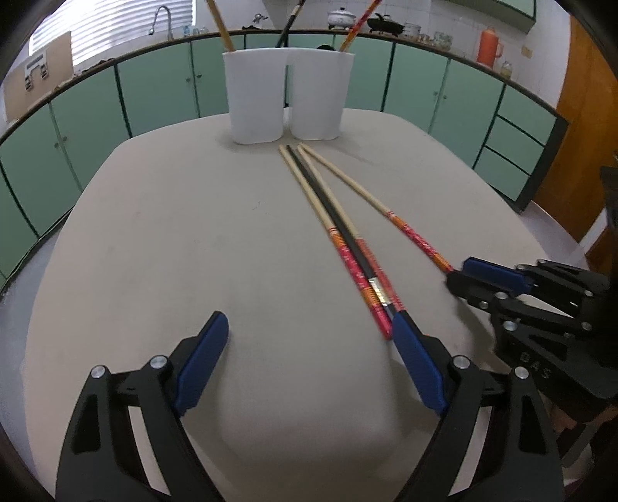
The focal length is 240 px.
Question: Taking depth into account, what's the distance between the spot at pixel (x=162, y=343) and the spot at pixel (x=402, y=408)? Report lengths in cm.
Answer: About 13.9 cm, straight-line.

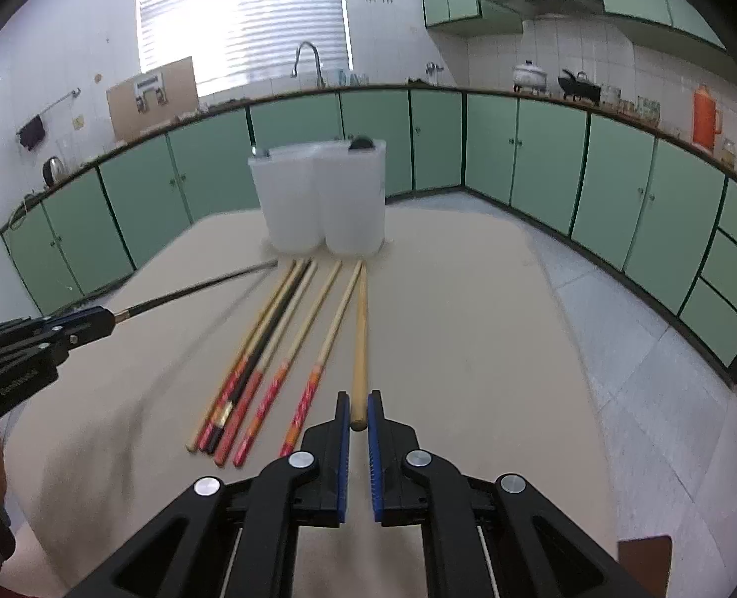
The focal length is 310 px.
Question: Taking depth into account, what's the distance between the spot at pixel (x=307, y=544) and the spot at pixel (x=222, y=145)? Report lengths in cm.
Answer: About 166.7 cm, straight-line.

